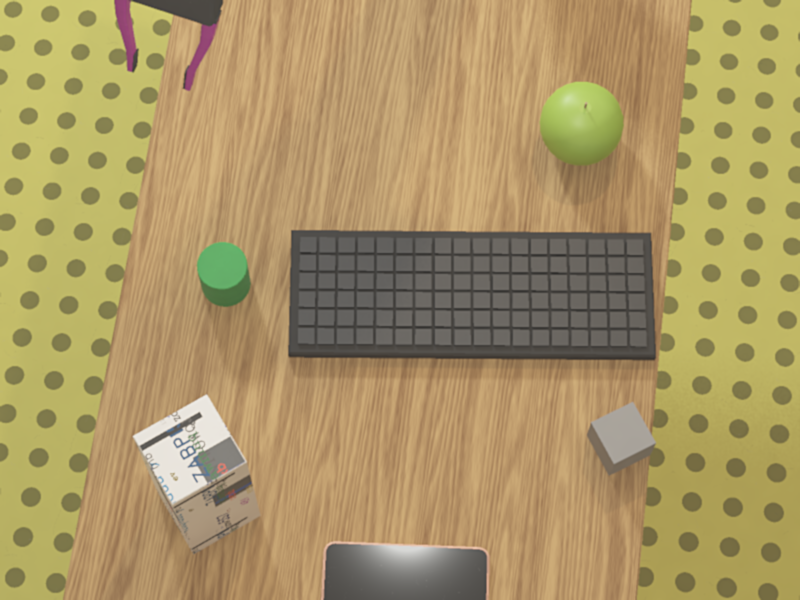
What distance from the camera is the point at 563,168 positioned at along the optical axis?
2.02 metres

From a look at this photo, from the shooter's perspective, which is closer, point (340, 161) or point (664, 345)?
point (340, 161)

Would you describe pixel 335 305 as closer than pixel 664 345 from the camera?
Yes

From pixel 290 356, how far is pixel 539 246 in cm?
26.9

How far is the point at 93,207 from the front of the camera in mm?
3007

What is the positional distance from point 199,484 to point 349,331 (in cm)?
29.7

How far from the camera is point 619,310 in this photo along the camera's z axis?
1.95 meters

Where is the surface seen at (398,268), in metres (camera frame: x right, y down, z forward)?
(-0.001, -0.031, 1.962)

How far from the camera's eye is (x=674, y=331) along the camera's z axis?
2948mm

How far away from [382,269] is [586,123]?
9.68 inches

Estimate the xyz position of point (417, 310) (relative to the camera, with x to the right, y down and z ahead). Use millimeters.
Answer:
(17, 10, 1951)

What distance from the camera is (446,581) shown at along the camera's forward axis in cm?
186.8

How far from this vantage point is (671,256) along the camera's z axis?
298.7 centimetres

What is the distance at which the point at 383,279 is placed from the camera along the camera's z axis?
195.8 cm

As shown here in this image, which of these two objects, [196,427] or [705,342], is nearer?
[196,427]

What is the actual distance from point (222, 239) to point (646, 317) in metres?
0.43

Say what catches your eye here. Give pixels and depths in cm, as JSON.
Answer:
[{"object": "cylinder", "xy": [223, 274], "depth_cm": 192.1}, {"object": "box", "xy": [199, 473], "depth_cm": 170.4}]

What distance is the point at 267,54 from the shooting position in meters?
2.06
